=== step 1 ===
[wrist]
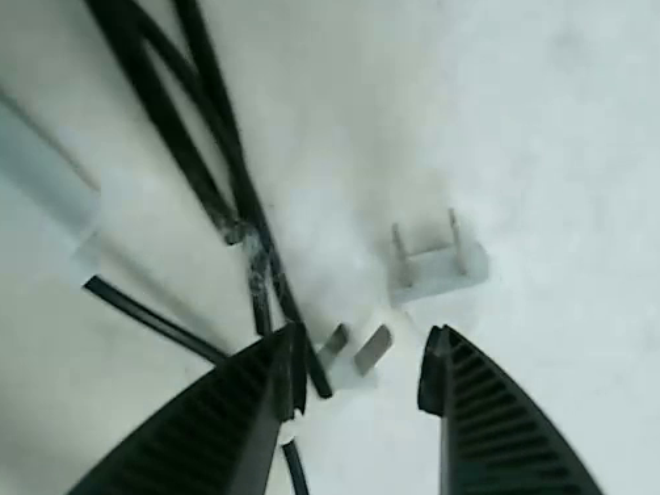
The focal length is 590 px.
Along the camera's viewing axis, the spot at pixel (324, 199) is 0.139 m out.
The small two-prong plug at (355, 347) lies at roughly 0.162 m from the camera.
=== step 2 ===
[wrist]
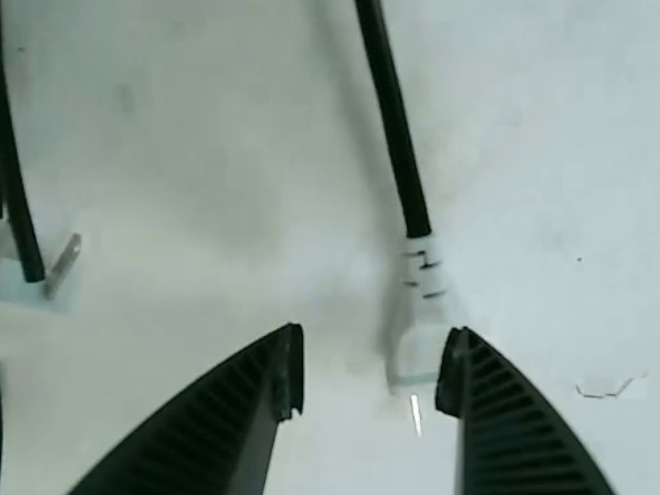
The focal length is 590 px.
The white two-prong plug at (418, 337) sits 0.143 m from the camera.
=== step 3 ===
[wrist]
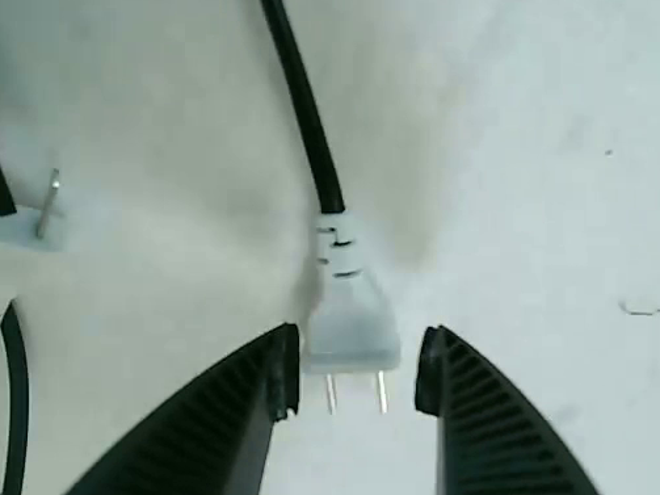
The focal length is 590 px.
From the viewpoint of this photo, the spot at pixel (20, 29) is 0.117 m away.
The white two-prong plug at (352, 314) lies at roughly 0.131 m from the camera.
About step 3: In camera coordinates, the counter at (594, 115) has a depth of 0.114 m.
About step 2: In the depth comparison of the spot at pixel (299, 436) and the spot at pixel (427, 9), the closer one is the spot at pixel (427, 9).
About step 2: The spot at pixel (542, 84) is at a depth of 0.122 m.
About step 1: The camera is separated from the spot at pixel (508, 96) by 0.121 m.
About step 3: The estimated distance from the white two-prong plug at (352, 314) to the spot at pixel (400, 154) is 0.037 m.
